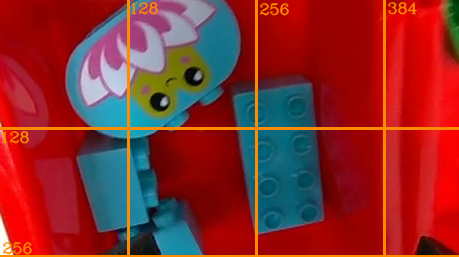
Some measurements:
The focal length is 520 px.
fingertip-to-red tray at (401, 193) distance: 0.043 m
